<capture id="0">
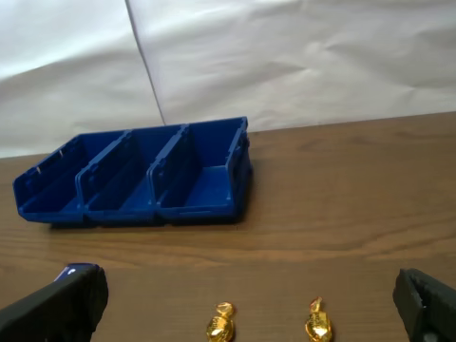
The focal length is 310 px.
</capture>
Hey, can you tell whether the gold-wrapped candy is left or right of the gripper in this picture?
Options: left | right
right
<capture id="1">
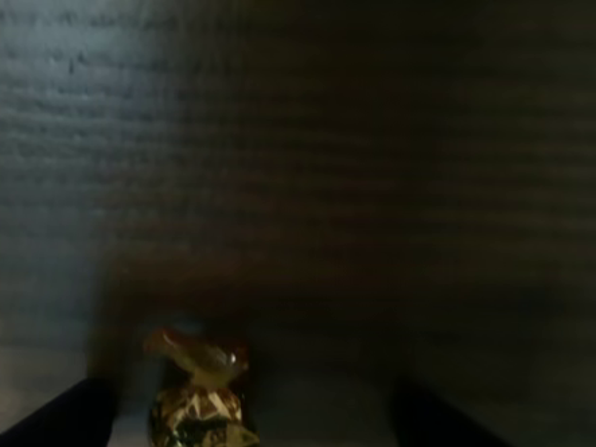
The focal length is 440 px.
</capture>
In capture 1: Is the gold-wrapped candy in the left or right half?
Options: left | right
left
